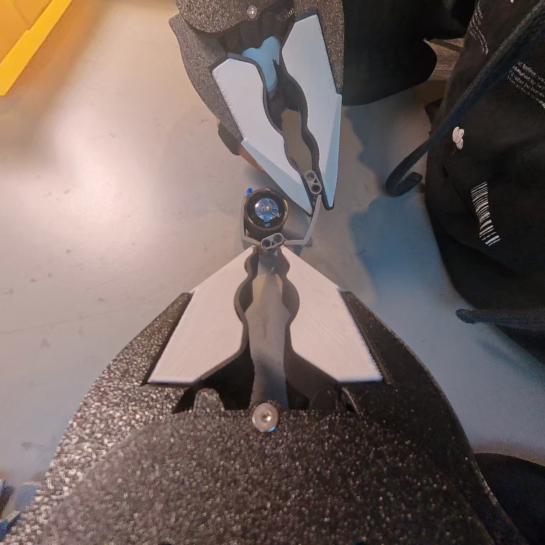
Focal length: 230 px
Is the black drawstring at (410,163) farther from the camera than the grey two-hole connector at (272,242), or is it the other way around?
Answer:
the black drawstring
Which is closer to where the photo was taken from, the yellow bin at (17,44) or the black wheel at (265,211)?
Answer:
the black wheel
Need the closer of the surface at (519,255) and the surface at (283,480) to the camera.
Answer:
the surface at (283,480)
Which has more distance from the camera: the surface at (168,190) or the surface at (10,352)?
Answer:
the surface at (168,190)
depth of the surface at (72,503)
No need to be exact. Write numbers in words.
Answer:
four centimetres
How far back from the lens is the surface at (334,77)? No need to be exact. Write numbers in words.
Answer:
thirteen centimetres
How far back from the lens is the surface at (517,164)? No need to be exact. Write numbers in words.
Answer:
fourteen centimetres
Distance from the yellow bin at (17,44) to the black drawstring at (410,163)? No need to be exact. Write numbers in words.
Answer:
thirty-seven centimetres
